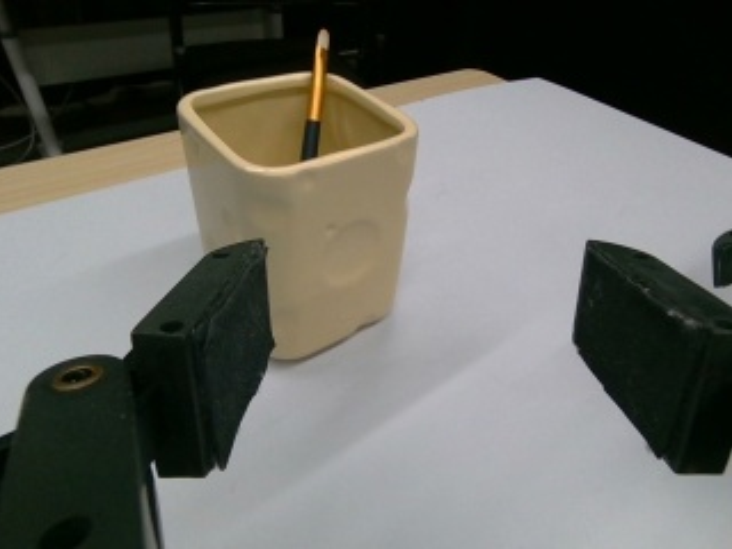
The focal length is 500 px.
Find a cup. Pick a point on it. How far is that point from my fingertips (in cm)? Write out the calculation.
Where the fingertips would meet: pixel (437, 283), depth ≈ 11.2 cm
Cup: pixel (321, 204), depth ≈ 18.8 cm
Forward = object depth − fingertip depth = 18.8 − 11.2 = 7.6 cm
Right of the fingertips ≈ -3.7 cm
Down from the fingertips ≈ -2.8 cm
Straight-line distance = √(forward² + right² + down²) = √(7.6² + (-3.7)² + (-2.8)²) = 8.9 cm
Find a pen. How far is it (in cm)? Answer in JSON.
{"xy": [309, 136], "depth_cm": 23.7}
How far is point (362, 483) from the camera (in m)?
0.202
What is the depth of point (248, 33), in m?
1.581
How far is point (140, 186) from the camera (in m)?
0.351
